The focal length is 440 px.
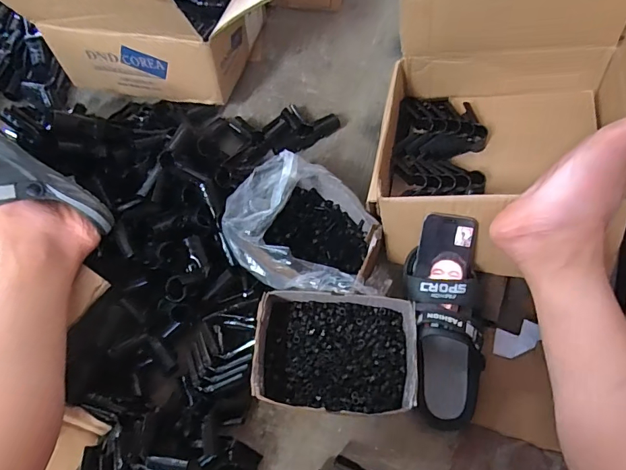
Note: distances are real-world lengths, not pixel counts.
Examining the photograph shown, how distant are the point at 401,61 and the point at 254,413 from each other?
0.60 m

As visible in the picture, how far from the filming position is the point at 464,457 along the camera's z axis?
0.62 m

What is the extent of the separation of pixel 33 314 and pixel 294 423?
0.37 metres

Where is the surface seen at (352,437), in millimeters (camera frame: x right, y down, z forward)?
(55, 285, 614)

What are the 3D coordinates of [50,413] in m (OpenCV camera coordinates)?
(-0.285, 0.193, 0.473)

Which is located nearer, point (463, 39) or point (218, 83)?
point (463, 39)

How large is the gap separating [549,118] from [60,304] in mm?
776

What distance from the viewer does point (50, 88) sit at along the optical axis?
84.4 centimetres

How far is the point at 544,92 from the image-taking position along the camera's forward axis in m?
0.71

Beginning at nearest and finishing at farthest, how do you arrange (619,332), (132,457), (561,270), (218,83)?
(619,332) < (561,270) < (132,457) < (218,83)

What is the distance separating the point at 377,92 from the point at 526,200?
41.9 cm

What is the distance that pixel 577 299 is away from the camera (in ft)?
1.55

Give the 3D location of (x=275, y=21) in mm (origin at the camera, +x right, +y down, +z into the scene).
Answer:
(-82, -463, 944)

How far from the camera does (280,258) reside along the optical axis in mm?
569

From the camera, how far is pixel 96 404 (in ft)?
1.90

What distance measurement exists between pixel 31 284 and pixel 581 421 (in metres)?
0.63

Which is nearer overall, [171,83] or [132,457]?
[132,457]

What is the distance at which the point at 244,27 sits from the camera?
807 mm

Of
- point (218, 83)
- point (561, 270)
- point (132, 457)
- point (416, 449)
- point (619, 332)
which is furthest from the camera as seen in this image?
point (218, 83)

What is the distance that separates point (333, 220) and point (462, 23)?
1.158 feet

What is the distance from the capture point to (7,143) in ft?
1.75

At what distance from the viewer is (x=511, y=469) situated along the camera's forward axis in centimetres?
59.8
